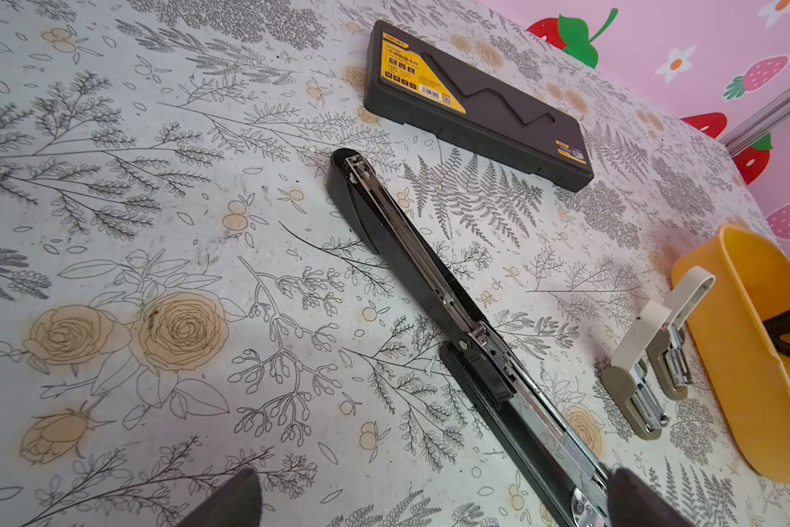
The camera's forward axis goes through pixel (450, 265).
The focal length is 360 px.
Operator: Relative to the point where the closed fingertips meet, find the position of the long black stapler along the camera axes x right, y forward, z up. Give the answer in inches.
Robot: (3.4, 5.5, -2.6)
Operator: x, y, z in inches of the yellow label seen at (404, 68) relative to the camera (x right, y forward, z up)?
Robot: (-1.1, 12.0, 6.8)
